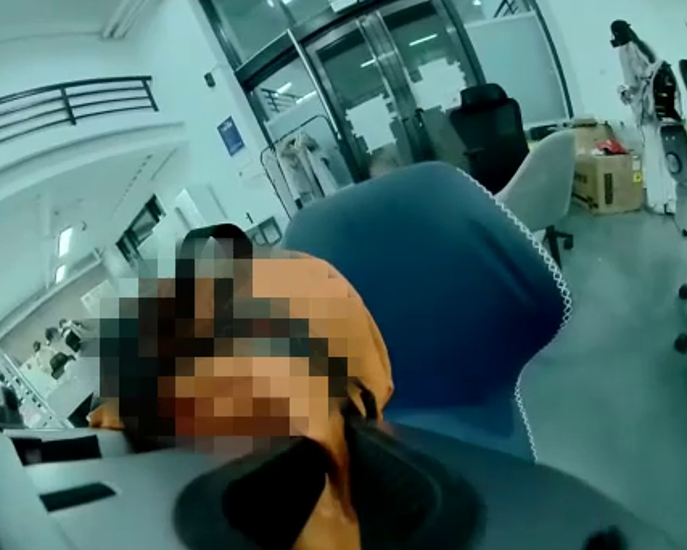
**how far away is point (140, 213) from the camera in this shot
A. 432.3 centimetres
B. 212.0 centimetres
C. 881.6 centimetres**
A

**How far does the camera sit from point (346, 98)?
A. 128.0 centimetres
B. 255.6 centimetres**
B

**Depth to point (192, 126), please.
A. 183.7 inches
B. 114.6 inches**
B

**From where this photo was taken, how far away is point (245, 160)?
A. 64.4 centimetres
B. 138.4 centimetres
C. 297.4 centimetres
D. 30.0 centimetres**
C

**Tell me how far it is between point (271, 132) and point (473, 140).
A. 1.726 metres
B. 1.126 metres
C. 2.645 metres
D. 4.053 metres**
C

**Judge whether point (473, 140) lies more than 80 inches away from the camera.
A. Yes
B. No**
B

